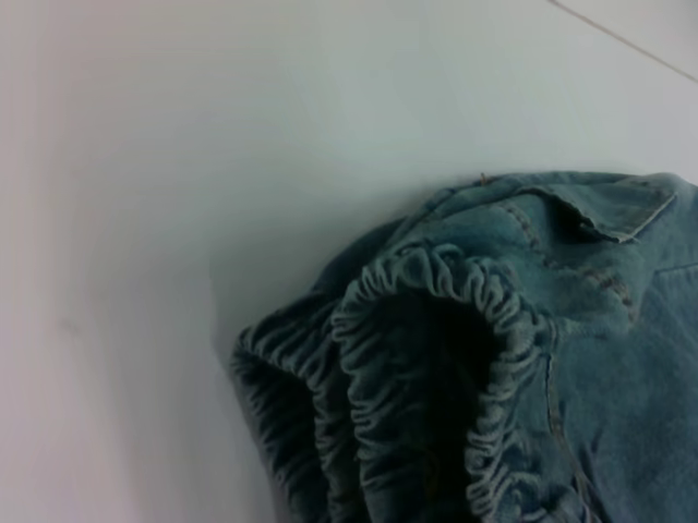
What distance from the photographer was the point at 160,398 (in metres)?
0.187

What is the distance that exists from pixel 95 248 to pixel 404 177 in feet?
0.483

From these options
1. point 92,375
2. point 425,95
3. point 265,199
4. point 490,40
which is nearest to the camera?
point 92,375

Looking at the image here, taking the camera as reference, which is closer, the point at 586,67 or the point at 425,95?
the point at 425,95

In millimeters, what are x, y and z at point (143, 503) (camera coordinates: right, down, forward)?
(-51, 62, 174)

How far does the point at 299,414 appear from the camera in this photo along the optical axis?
20.6cm

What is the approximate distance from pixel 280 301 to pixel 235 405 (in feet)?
0.134

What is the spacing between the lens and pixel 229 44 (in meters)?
0.254

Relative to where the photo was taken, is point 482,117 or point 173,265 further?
point 482,117

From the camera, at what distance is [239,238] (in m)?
0.224

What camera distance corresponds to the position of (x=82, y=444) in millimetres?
170

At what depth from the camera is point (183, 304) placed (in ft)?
0.663

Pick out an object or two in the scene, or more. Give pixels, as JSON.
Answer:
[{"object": "ruffled waist", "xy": [436, 360]}]

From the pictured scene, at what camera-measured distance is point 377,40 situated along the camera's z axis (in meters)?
0.319

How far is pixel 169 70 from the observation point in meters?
0.231

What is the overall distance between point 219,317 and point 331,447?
53 mm

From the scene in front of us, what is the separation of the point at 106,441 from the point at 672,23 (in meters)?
0.678

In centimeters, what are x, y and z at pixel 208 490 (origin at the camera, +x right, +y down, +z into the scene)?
(-3.7, 6.3, 18.6)
